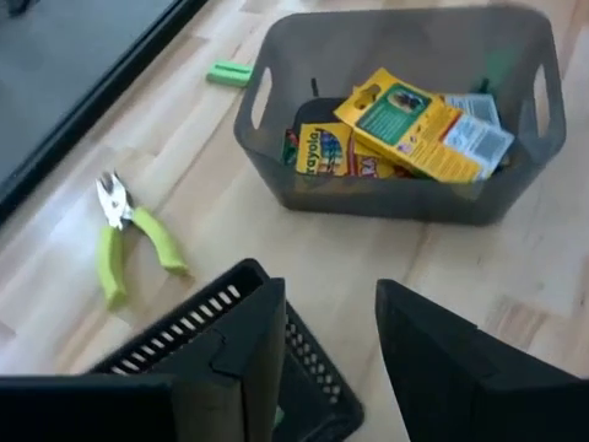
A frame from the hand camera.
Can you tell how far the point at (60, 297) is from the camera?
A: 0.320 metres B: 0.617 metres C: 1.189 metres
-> A
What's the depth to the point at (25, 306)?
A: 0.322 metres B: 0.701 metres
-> A
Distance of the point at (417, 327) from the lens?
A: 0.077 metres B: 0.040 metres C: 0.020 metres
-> A
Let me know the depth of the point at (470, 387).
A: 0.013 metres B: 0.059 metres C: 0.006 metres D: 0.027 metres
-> B
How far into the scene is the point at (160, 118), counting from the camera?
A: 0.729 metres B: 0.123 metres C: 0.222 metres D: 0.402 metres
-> D
